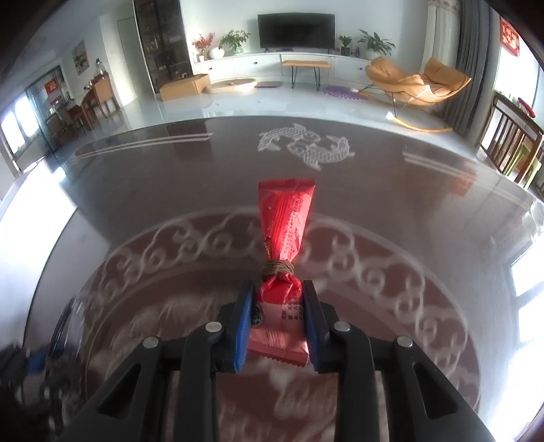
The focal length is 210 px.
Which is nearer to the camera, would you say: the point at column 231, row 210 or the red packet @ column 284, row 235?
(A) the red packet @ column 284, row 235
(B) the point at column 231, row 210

A

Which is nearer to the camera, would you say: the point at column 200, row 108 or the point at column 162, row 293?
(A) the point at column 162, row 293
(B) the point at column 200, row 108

A

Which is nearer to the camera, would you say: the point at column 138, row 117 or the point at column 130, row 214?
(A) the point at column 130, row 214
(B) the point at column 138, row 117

A

